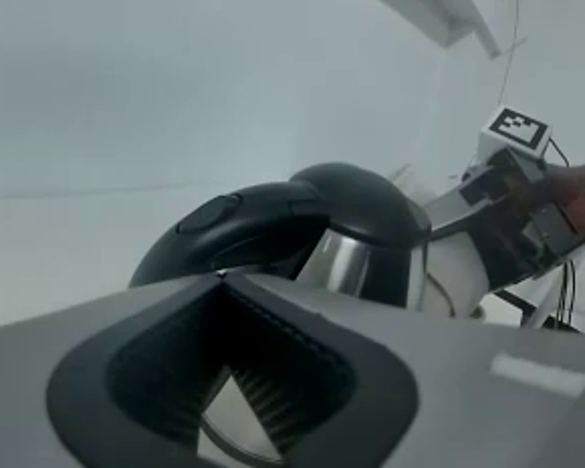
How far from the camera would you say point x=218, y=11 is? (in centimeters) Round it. Estimated at 41 centimetres.
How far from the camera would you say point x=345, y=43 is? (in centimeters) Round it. Estimated at 68 centimetres.
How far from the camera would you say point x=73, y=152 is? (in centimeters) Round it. Estimated at 39 centimetres.
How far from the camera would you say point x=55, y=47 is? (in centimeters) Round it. Estimated at 28 centimetres.
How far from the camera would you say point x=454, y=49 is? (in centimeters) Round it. Estimated at 116 centimetres.
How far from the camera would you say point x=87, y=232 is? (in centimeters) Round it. Estimated at 38 centimetres.
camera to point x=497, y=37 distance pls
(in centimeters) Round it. Maybe 122 centimetres.
